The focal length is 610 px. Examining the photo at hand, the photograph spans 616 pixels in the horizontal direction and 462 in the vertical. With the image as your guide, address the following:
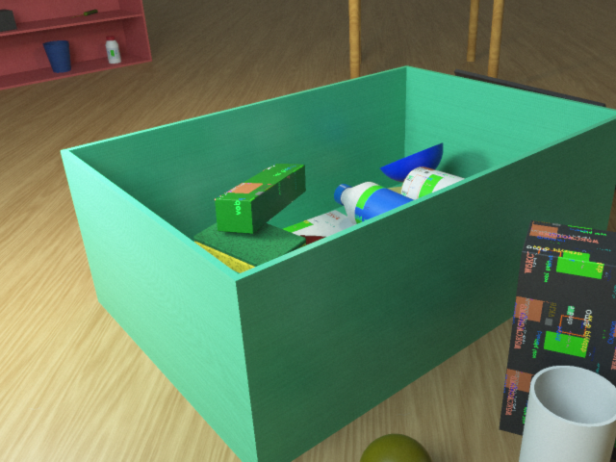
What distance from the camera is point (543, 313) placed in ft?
1.74

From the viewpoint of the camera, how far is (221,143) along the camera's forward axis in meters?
0.88

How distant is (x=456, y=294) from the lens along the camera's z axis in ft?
2.20

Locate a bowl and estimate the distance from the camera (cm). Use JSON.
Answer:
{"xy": [414, 163], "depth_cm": 92.2}

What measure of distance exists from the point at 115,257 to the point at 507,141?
1.978ft

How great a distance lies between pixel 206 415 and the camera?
24.99 inches

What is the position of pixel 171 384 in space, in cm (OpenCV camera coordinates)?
(-15.3, 17.3, 69.6)

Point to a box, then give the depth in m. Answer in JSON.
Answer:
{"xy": [260, 198], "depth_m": 0.693}

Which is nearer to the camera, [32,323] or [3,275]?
[32,323]

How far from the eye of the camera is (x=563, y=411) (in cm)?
55.9

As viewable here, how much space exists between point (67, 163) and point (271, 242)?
0.27 m

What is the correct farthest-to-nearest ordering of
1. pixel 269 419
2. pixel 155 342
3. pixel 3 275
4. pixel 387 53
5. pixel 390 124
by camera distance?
pixel 387 53, pixel 390 124, pixel 3 275, pixel 155 342, pixel 269 419

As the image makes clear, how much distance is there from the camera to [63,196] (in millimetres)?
1185

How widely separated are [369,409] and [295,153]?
462 mm

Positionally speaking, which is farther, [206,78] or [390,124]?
[206,78]

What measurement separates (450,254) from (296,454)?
0.25 m

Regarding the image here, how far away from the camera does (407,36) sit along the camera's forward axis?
2.47m

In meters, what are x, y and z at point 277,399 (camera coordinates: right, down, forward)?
(-0.027, 0.150, 0.546)

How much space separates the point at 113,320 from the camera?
0.81 metres
